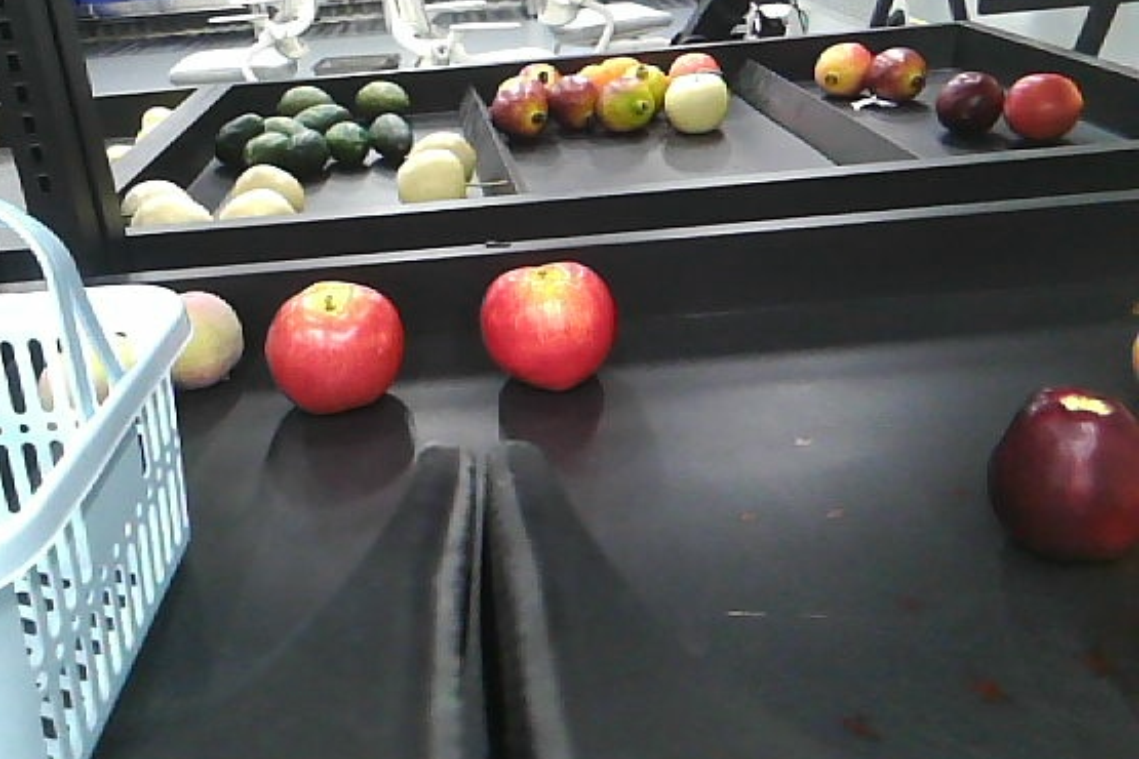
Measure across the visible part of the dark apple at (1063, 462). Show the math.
Actual size ≈ 8.4 cm
Edge pixels: (1063, 388), (1063, 558)
Size in the image = 558 − 388 = 170 px
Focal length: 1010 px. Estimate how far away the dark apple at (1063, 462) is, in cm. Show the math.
Distance from the camera = focal length × actual size / size in the image = 1010 × 8.4 / 170 = 49.9 cm
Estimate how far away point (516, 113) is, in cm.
135.5
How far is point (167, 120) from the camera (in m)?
1.38
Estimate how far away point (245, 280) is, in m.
0.82
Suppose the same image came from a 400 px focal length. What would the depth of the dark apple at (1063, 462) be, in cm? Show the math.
Distance from the camera = focal length × actual size / size in the image = 400 × 8.4 / 170 = 19.8 cm
